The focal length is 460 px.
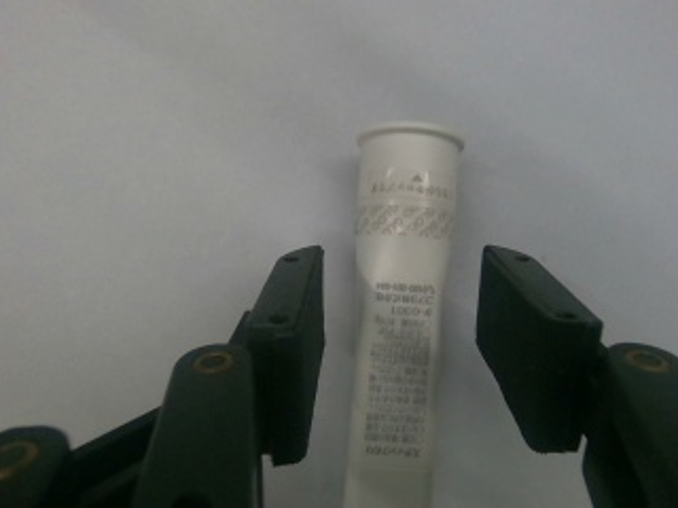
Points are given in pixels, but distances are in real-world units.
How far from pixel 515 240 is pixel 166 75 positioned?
10.7 cm

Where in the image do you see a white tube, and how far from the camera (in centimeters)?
(409,276), 10.2 centimeters

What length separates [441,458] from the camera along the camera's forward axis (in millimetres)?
118

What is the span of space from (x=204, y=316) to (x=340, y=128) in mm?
63

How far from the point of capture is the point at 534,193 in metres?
0.127

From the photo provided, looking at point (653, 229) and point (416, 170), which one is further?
point (653, 229)

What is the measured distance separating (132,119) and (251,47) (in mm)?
38

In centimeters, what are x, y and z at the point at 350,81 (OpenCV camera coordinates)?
(0.3, -4.9, 12.9)

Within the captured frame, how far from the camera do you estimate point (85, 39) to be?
0.422ft

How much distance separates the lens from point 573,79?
0.131 metres

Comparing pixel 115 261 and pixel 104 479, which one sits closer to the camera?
pixel 104 479

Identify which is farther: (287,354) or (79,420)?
(79,420)

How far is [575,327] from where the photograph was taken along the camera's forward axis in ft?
0.218

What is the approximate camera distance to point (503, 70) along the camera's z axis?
131 mm

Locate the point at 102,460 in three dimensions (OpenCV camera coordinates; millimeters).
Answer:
(-31, 27, 61)

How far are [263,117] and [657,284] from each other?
119 mm

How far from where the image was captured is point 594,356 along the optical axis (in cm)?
6.7

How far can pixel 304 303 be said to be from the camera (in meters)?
0.074
